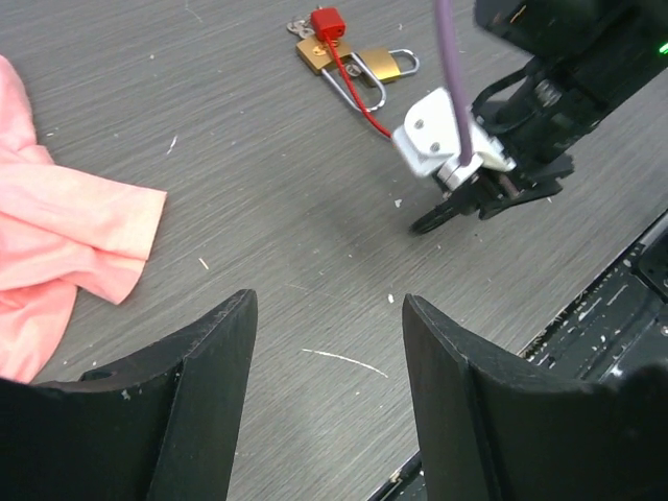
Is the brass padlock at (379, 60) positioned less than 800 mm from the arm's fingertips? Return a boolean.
true
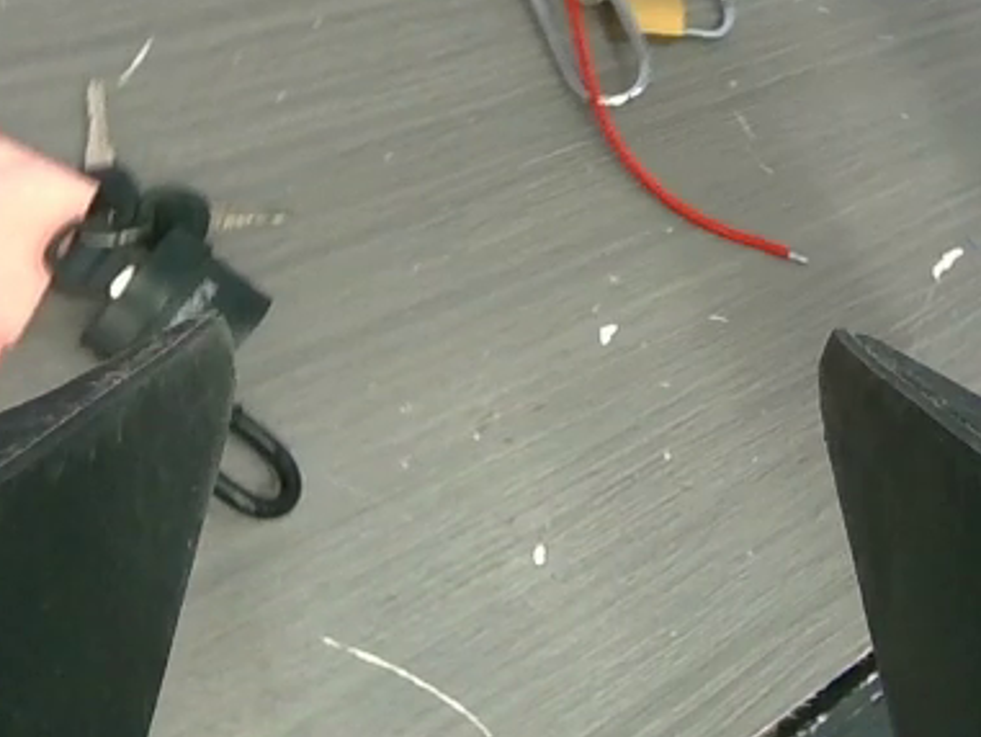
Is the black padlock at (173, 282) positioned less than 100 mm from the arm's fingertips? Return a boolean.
false
